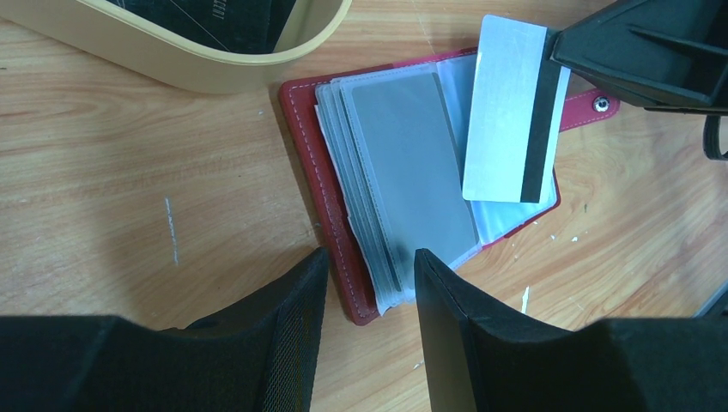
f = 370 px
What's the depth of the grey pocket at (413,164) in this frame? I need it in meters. 0.160
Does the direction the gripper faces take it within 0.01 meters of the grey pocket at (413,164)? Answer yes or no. No
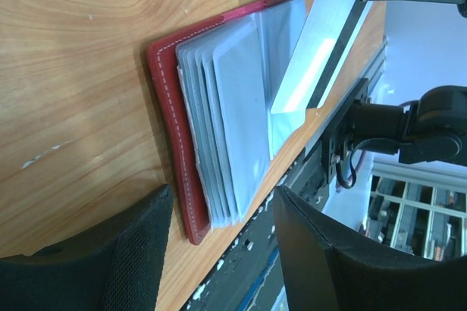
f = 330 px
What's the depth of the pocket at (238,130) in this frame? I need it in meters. 0.157
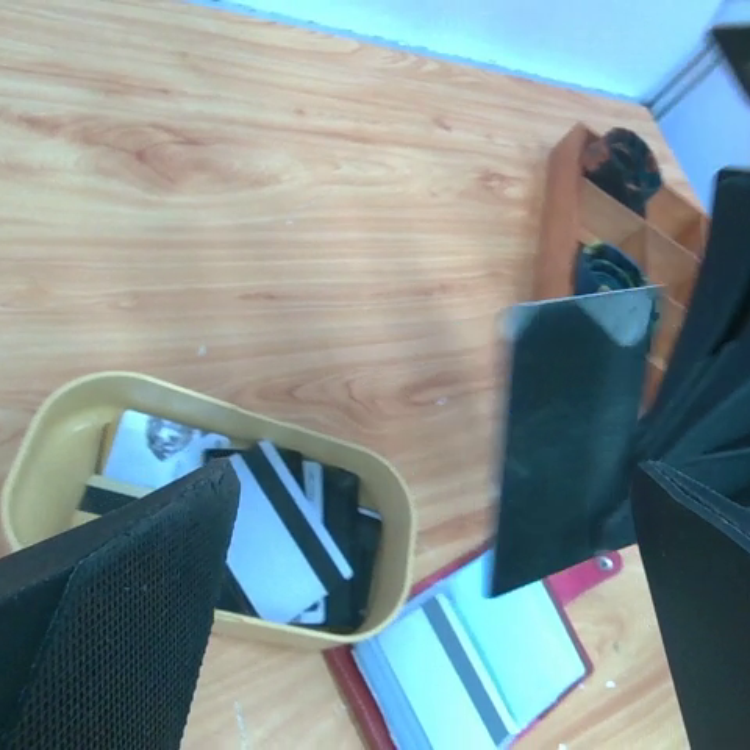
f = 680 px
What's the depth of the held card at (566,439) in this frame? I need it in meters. 0.184
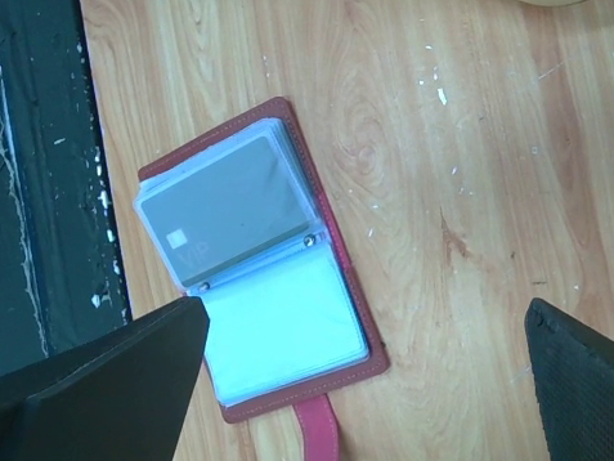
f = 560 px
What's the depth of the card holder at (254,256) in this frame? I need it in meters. 0.301
